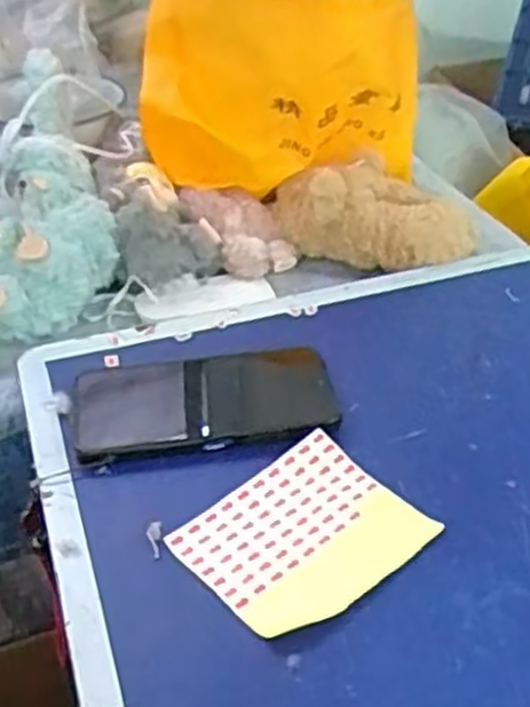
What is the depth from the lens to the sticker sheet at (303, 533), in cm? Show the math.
Edge pixels: (164, 542), (443, 526)
Actual size across the line of sight ~ 15.5 cm
Size in the image = sqrt((443 - 164)**2 + (542 - 526)**2) = 279 px
Focal length ~ 850 px
Distance from the camera = focal length * actual size / size in the image = 850 * 15.5 / 279 = 47.2 cm
